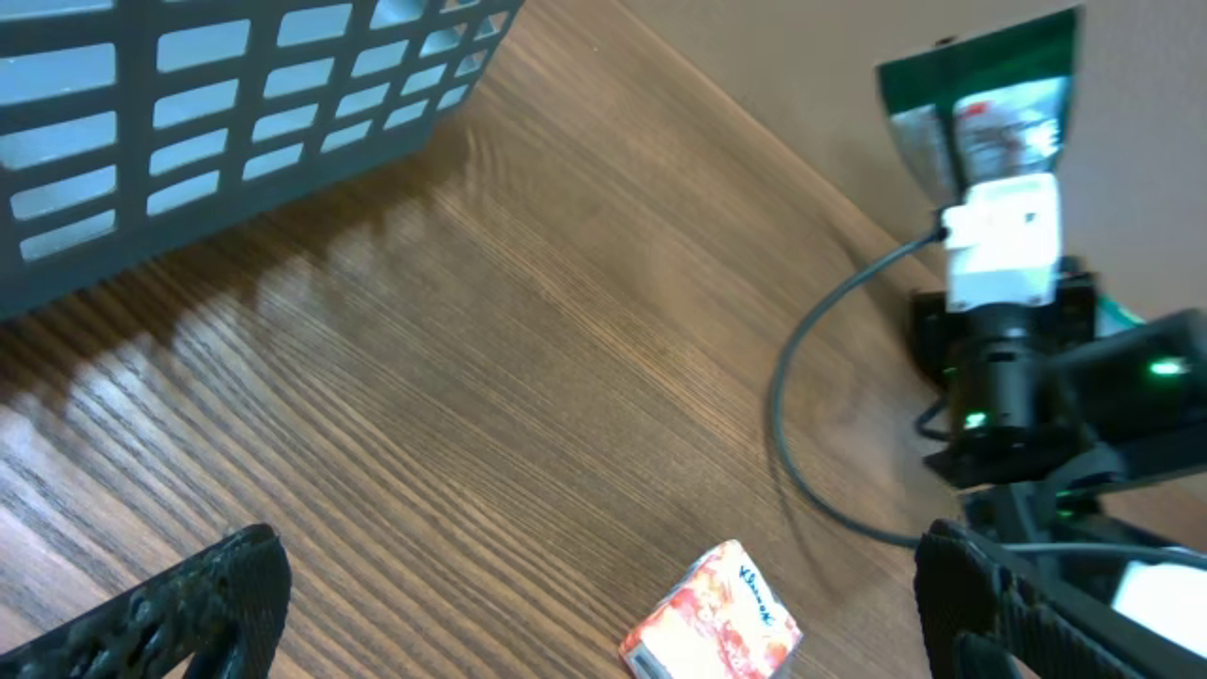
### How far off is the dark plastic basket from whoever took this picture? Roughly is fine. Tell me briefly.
Maybe 19 cm.

